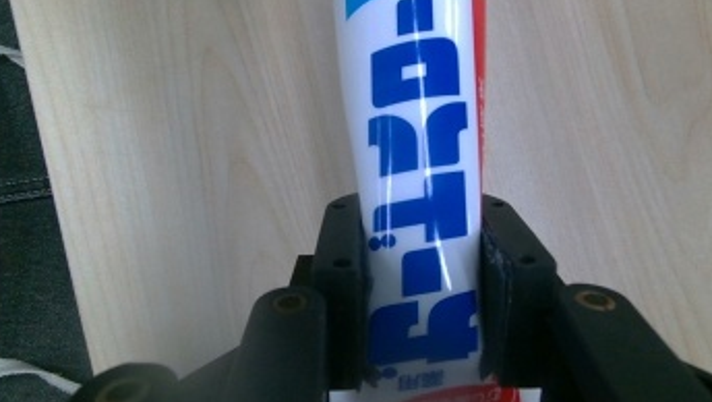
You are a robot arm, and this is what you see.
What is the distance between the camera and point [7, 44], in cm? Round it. 24 centimeters
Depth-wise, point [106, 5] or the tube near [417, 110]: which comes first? the tube near [417, 110]
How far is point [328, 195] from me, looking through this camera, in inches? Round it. 7 inches
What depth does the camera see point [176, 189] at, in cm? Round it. 18 centimeters
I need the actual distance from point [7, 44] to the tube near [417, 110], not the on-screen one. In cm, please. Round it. 26 centimeters
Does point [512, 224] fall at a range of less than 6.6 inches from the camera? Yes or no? yes
